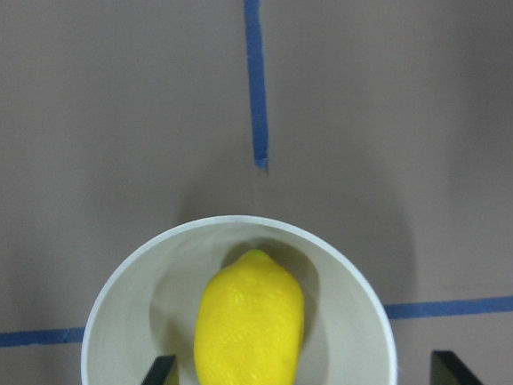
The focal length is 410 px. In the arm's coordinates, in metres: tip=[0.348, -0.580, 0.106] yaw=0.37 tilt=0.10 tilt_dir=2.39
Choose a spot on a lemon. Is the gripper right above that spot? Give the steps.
Lemon: pixel (248, 337)
Where the gripper would land: (299, 323)
Gap right in the image ≈ -0.025 m
Gap up in the image ≈ -0.004 m
Image right, in the arm's axes = (cos(yaw), sin(yaw)) = (cos(0.37), sin(0.37)) = (0.932, 0.362)
Image up, in the arm's axes = (-sin(yaw), cos(yaw)) = (-0.362, 0.932)
Move = gap right × image right + gap up × image up = -0.025 × (0.932, 0.362) + (-0.004) × (-0.362, 0.932) = (-0.022, -0.013) m
Target = tip + move = (0.348, -0.580) + (-0.022, -0.013) = (0.326, -0.593) m
Length of the move = √((-0.022)² + (-0.013)²) = 0.026 m
Lined up (within 0.02 m)? 0.026 ≥ 0.02, so no
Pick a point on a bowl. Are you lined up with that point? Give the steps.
Bowl: pixel (143, 313)
Where the gripper would land: (299, 323)
Gap right in the image ≈ -0.089 m
Gap up in the image ≈ 0.001 m
Image right, in the arm's axes = (cos(yaw), sin(yaw)) = (cos(0.37), sin(0.37)) = (0.932, 0.362)
Image up, in the arm's axes = (-sin(yaw), cos(yaw)) = (-0.362, 0.932)
Move = gap right × image right + gap up × image up = -0.089 × (0.932, 0.362) + 0.001 × (-0.362, 0.932) = (-0.083, -0.031) m
Target = tip + move = (0.348, -0.580) + (-0.083, -0.031) = (0.265, -0.611) m
Length of the move = √((-0.083)² + (-0.031)²) = 0.089 m
Lined up (within 0.02 m)? 0.089 ≥ 0.02, so no
